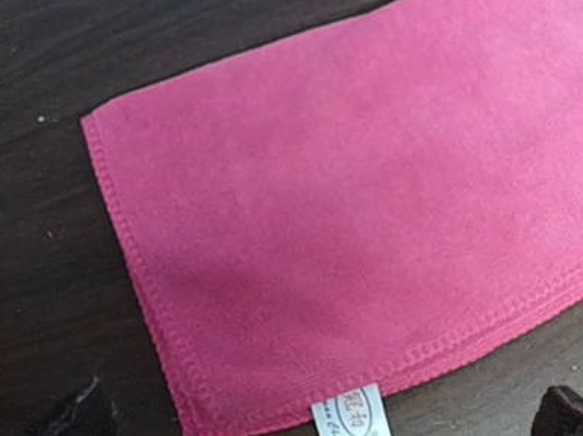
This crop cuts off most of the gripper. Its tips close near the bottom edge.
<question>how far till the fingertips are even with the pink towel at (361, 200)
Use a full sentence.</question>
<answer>The along-axis distance from the fingertips to the pink towel works out to 0.106 meters.</answer>
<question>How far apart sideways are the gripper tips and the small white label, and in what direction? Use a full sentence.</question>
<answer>To line the gripper up with the small white label, it needs to move 0.010 meters right.</answer>
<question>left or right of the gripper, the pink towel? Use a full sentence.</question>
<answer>To center on the pink towel, the arm must translate right.</answer>
